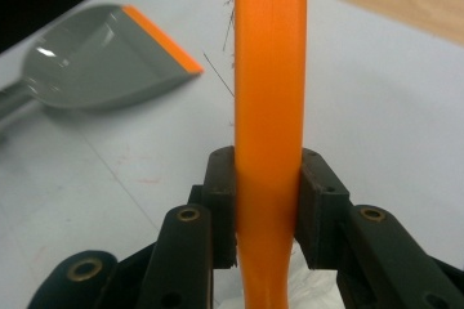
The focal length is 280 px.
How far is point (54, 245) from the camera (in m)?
0.222
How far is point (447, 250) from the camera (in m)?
0.174
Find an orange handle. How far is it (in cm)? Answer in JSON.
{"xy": [271, 19], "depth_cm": 8.1}
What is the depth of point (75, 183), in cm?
24.7
